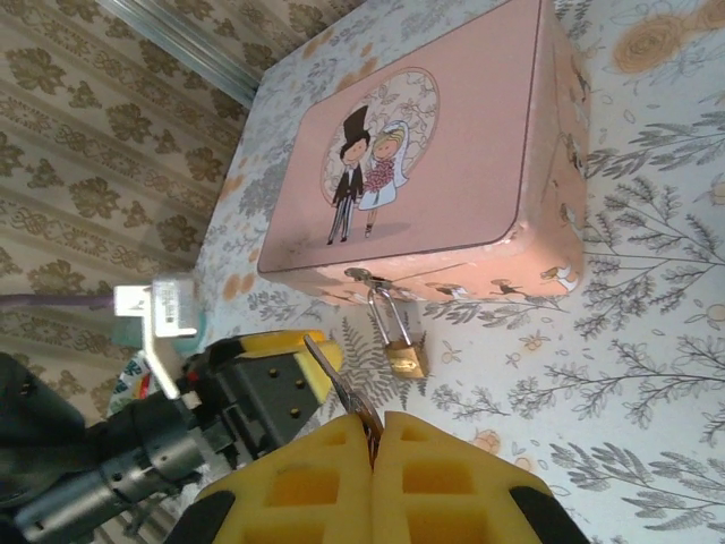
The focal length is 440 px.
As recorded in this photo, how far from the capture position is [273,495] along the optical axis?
68 mm

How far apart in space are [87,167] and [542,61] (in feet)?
2.259

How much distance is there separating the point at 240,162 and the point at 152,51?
0.259 meters

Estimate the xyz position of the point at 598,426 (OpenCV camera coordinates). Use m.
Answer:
(0.126, 0.084, 0.237)

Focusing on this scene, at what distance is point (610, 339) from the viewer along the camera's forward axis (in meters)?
0.249

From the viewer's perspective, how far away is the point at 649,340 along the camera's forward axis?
23.5cm

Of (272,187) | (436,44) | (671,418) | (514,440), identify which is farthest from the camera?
(272,187)

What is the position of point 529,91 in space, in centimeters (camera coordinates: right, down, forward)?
(9.1, -10.0, 24.3)

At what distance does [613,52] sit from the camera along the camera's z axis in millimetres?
316

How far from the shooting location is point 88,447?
9.39 inches

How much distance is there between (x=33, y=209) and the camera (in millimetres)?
630

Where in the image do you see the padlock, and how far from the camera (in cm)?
[406, 357], 31.9 cm

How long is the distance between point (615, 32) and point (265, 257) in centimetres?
32.0

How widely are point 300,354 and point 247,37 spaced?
699 millimetres

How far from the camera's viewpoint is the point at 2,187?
1.991 feet

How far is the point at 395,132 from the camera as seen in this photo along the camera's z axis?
316mm

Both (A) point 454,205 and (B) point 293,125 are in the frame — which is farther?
(B) point 293,125

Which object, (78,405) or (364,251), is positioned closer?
(364,251)

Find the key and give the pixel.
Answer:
(338, 388)
